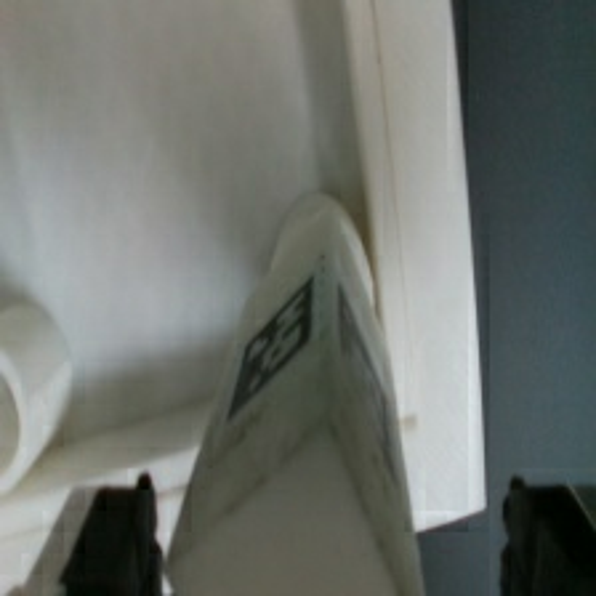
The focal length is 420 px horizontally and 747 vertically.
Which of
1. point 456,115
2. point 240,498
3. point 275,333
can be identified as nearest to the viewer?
point 240,498

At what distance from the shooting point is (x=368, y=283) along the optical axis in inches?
5.11

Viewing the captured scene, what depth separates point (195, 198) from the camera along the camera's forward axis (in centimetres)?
15.2

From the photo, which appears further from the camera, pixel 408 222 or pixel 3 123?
pixel 3 123

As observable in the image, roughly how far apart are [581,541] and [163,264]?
0.438 feet

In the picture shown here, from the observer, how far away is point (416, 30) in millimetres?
118

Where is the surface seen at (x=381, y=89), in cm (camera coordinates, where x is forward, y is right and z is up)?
(12.1, 2.3, 3.3)

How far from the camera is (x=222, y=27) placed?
0.144m

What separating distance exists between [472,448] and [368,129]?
6.6cm

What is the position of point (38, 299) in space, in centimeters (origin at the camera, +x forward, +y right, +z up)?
(16.0, -10.0, -0.1)

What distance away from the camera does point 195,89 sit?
147mm

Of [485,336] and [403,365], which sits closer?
[403,365]

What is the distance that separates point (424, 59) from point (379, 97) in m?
0.014

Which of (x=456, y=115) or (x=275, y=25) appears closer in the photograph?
(x=456, y=115)

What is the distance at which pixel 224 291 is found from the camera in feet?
0.512

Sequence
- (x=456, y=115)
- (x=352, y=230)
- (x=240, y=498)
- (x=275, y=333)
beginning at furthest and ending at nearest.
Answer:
(x=352, y=230) > (x=456, y=115) > (x=275, y=333) > (x=240, y=498)

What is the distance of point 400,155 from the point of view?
0.123 metres

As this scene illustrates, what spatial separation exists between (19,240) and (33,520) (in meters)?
0.058

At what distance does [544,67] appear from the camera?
0.144m

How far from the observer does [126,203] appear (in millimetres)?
154

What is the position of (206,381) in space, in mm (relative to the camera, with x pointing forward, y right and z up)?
(161, -37, -19)

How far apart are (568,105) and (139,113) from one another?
14.9 cm
